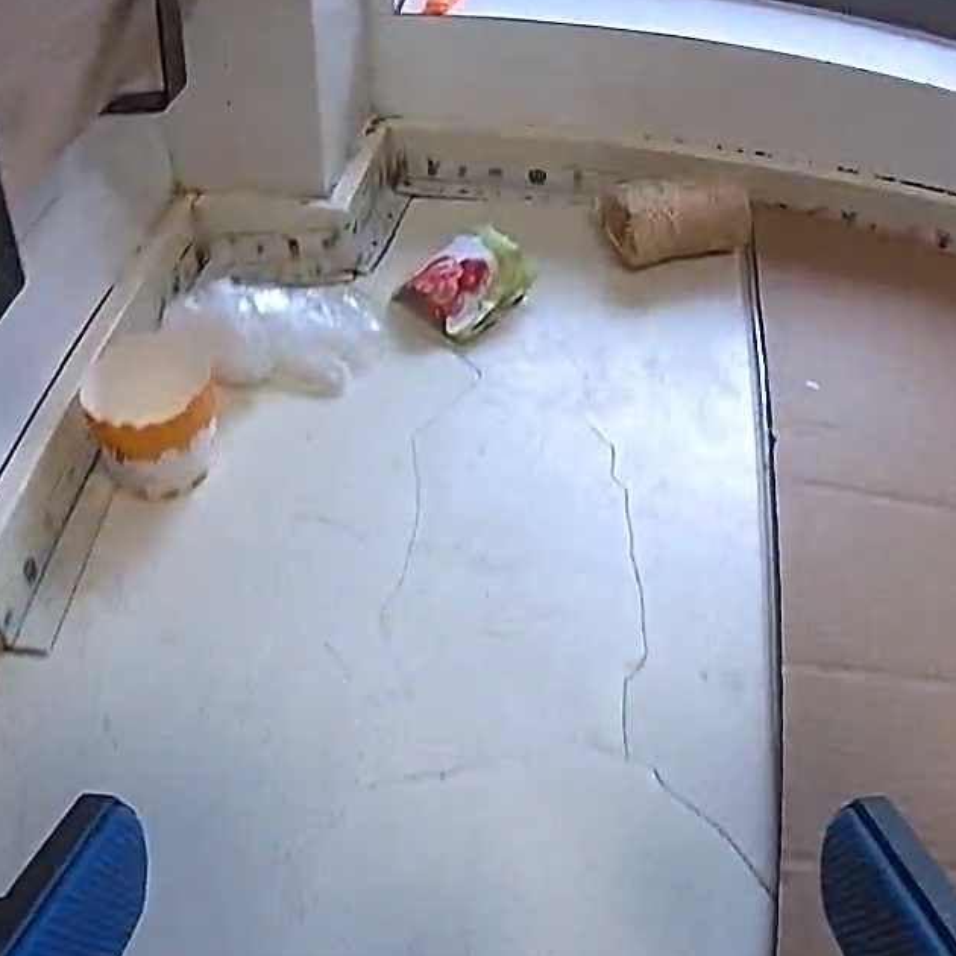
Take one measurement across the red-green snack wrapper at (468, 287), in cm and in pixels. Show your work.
True span: about 4.9 cm
Opposite edges: (437, 252), (499, 321)
Apparent span = sqrt((499 - 437)^2 + (321 - 252)^2) = 93 px
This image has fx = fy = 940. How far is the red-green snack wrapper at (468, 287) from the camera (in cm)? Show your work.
Depth = focal length * true span / apparent span = 940 * 4.9 / 93 = 49.5 cm
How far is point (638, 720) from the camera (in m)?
0.342
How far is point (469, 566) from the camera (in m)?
0.385
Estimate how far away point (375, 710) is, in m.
0.344
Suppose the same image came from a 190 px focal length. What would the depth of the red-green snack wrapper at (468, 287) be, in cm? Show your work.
Depth = focal length * true span / apparent span = 190 * 4.9 / 93 = 10.0 cm
